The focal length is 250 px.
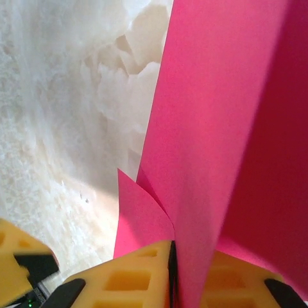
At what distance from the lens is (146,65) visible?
4.74 inches

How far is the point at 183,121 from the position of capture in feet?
0.344

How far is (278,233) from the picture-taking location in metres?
0.079

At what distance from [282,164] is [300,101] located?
1.9 cm

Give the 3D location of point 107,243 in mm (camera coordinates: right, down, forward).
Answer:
(-34, 66, 188)

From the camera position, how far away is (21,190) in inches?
13.98

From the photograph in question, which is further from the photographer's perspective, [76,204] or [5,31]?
[5,31]

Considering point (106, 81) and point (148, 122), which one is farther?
point (106, 81)

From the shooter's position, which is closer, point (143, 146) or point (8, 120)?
point (143, 146)

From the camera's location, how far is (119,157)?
6.03 inches

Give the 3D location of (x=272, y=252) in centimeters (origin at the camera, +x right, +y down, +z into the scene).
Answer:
(4.0, 3.3, 8.1)

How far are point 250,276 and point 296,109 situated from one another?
0.155 ft

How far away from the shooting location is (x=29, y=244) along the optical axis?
125mm

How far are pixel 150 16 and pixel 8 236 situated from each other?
0.403 feet

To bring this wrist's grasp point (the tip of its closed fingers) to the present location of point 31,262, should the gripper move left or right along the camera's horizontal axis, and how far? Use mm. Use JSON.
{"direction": "left", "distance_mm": 66}

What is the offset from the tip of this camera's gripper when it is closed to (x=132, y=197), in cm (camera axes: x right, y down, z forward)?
(-2.0, -1.2, 5.1)

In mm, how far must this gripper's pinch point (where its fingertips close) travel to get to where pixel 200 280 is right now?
32

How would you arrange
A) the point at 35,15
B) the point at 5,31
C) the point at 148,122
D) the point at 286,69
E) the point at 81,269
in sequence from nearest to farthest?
the point at 286,69 < the point at 148,122 < the point at 35,15 < the point at 81,269 < the point at 5,31

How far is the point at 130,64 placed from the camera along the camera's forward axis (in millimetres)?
129

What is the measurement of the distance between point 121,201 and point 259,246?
93 mm

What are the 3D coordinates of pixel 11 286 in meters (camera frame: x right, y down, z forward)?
(-0.068, 0.063, 0.125)

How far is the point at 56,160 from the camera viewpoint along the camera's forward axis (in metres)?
0.232

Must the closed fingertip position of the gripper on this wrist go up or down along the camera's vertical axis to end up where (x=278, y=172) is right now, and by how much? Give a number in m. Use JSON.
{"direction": "up", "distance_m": 0.031}

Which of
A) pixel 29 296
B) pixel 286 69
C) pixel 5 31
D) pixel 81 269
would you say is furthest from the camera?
pixel 29 296

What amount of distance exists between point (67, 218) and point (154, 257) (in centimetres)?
18.8

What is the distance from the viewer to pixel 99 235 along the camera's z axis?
7.73 inches

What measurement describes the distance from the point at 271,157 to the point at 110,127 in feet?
0.336
